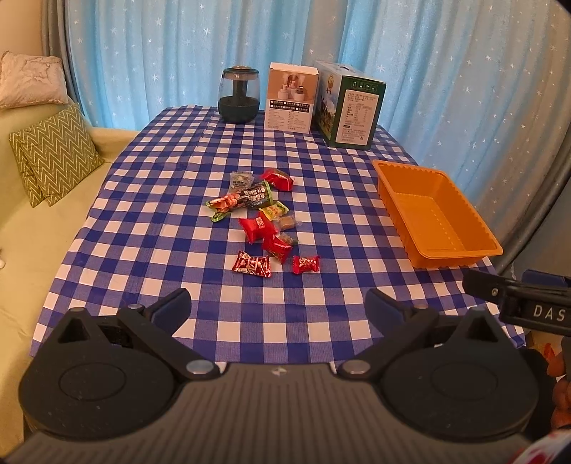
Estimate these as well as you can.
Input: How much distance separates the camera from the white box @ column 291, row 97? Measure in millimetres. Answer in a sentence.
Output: The distance between the lens and the white box @ column 291, row 97 is 668 mm.
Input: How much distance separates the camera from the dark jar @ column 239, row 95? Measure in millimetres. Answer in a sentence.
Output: The distance between the lens and the dark jar @ column 239, row 95 is 716 mm.
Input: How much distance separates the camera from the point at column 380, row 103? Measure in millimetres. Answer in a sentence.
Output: The distance between the lens and the point at column 380, row 103 is 606 mm.
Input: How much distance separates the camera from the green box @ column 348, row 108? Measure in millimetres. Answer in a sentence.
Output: The distance between the lens and the green box @ column 348, row 108 is 613 mm.
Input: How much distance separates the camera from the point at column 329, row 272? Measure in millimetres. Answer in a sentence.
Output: The distance between the lens and the point at column 329, row 272 is 387 mm.
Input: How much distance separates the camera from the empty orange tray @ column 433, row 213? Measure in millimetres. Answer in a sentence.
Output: The distance between the lens and the empty orange tray @ column 433, row 213 is 527 mm.
